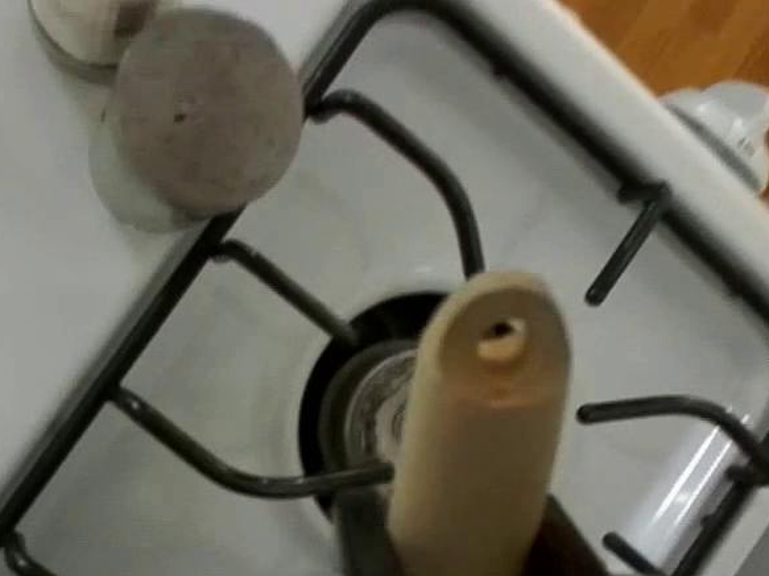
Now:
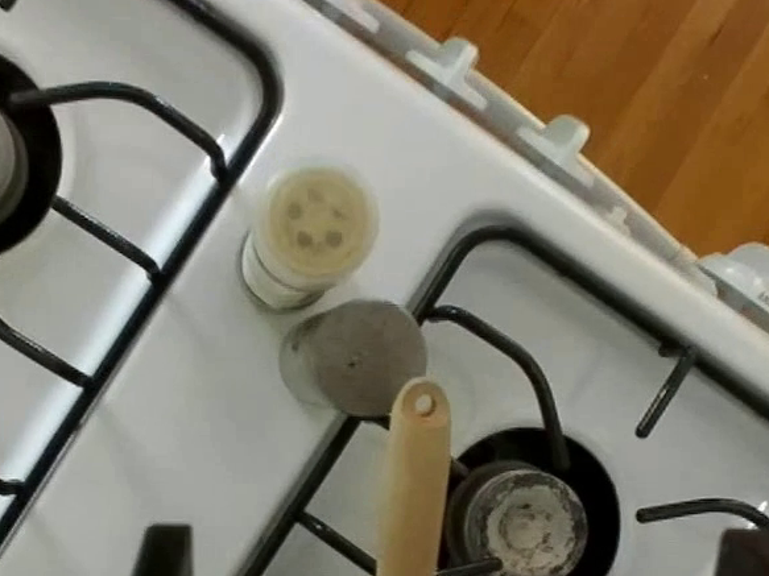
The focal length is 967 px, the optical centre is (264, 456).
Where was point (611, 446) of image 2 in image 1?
hidden
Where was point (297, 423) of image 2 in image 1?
[114, 254]
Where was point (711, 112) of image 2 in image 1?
[632, 22]
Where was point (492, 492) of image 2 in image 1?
[385, 376]
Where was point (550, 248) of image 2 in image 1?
[487, 32]
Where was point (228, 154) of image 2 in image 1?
out of view
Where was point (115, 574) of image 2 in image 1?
out of view
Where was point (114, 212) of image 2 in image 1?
out of view
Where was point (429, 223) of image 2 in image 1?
out of view
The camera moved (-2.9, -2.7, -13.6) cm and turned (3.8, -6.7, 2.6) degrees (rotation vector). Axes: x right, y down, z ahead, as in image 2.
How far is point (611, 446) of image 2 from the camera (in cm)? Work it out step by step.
In image 1: hidden, so can't triangulate
Estimated depth ≈ 49.0 cm
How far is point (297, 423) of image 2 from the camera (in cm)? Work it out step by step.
In image 1: (114, 254)
Lens distortion: small
Without the rotation = (114, 254) rotated by (-3.8, 6.7, -2.6) degrees = (222, 326)
Parallax in y = 326 - 423 = -97 px
Pixels from centre = 326 - 456 = -130 px
Depth = (focal length · move down - pixels from centre · move ahead) / parallax = (967 · (-2.7) - (-130) · (-13.6)) / (-97) = (-2610.9 - 1768) / (-97) = -4378.9 / (-97) = 45.1 cm
